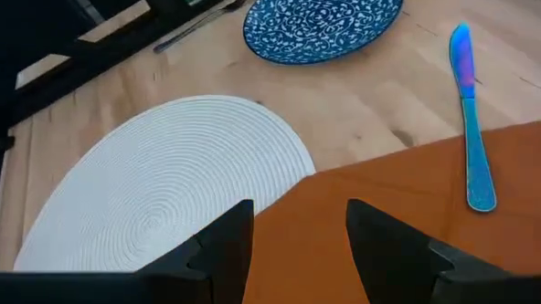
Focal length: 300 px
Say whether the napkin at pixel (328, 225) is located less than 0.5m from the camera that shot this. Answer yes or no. yes
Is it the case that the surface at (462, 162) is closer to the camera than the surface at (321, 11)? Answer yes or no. yes
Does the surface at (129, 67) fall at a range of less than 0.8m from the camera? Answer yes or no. yes
